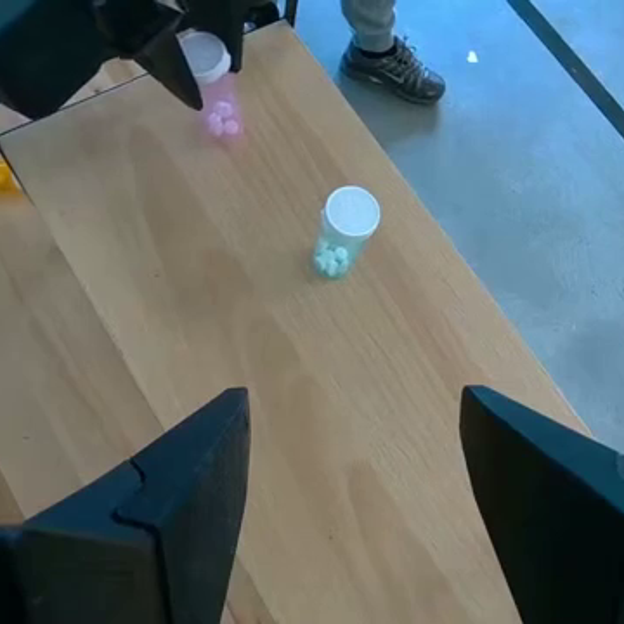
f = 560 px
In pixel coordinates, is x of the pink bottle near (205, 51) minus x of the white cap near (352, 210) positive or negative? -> negative
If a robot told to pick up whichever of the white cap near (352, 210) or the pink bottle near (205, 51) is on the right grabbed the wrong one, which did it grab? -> the pink bottle
